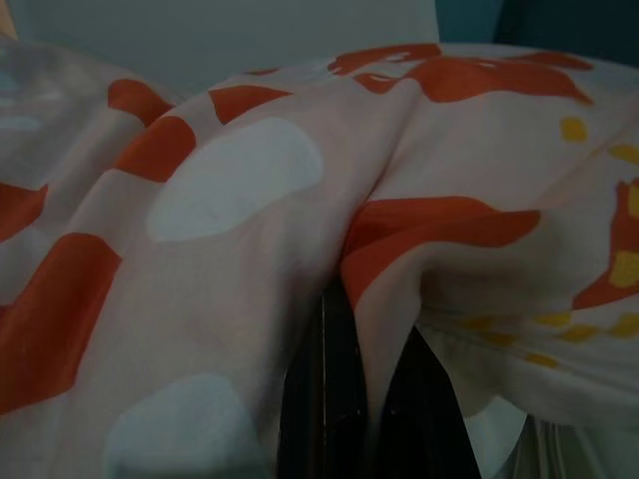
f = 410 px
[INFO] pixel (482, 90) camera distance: 110 mm
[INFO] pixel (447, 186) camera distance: 98 mm
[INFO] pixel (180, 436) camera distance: 73 mm
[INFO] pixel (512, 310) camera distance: 87 mm
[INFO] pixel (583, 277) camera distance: 81 mm
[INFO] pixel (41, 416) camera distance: 84 mm
